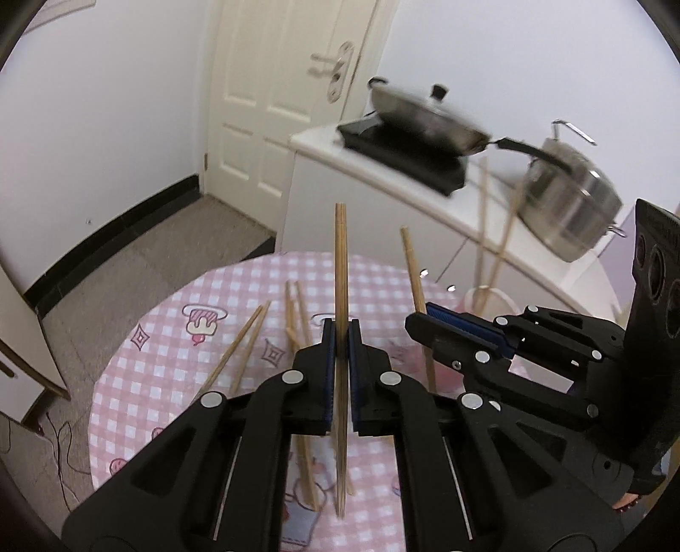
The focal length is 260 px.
straight-line distance the point at column 270, row 181 to the point at column 306, row 382 (inches): 50
nearest to cam (the point at column 326, row 54|the point at column 270, row 181): point at column 326, row 54
more distant: the point at column 449, row 123 or the point at column 512, row 157: point at column 512, row 157
shallower of the point at column 553, row 346 and the point at column 515, row 136: point at column 553, row 346
